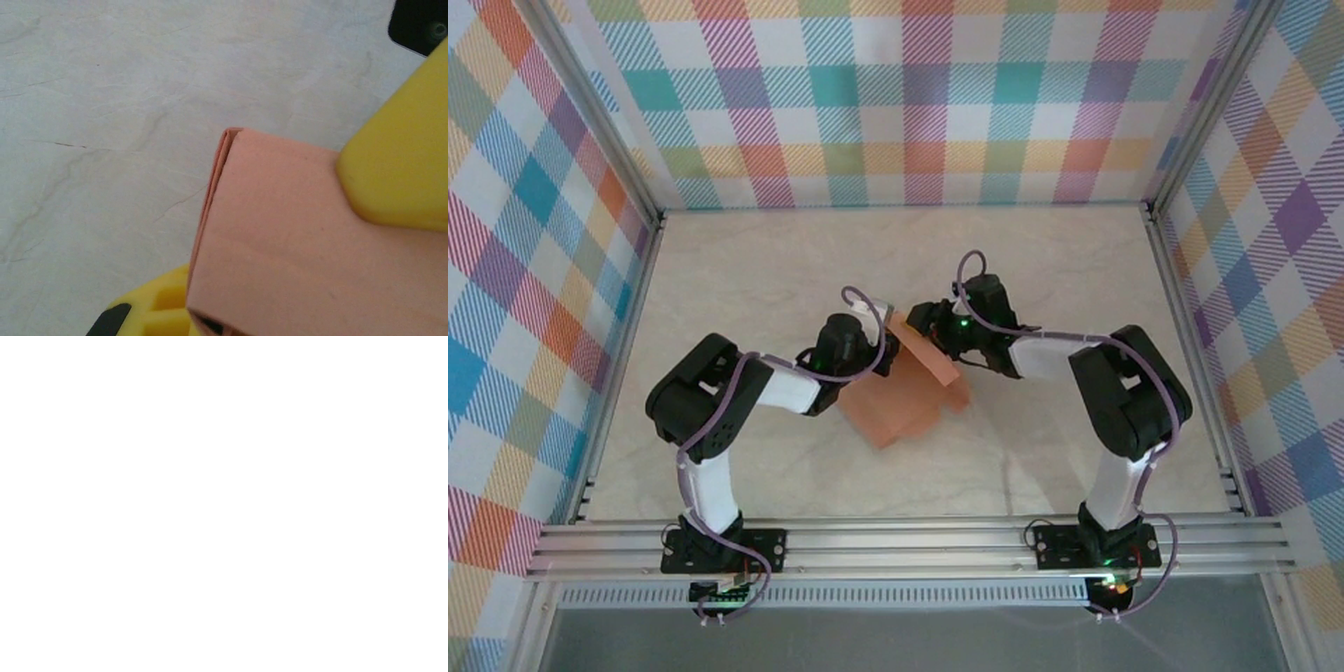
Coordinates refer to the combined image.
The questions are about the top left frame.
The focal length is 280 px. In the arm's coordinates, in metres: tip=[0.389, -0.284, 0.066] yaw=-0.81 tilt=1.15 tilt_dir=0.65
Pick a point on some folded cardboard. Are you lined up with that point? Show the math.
Folded cardboard: pixel (280, 210)
Where the gripper would land if lowered straight down: (222, 272)
Error right in the image: about 0.001 m
Error up in the image: about -0.002 m
Image right, in the arm's axes = (cos(yaw), sin(yaw)) = (cos(-0.81), sin(-0.81)) = (0.689, -0.724)
Image up, in the arm's axes = (-sin(yaw), cos(yaw)) = (0.724, 0.689)
Move = error right * image right + error up * image up = 0.001 * (0.689, -0.724) + (-0.002) * (0.724, 0.689) = (-0.001, -0.002) m
Goal = tip + move = (0.389, -0.284) + (-0.001, -0.002) = (0.388, -0.286) m
Length of the move = sqrt((-0.001)^2 + (-0.002)^2) = 0.002 m
Lined up (within 0.02 m)? 0.002 < 0.02, so yes
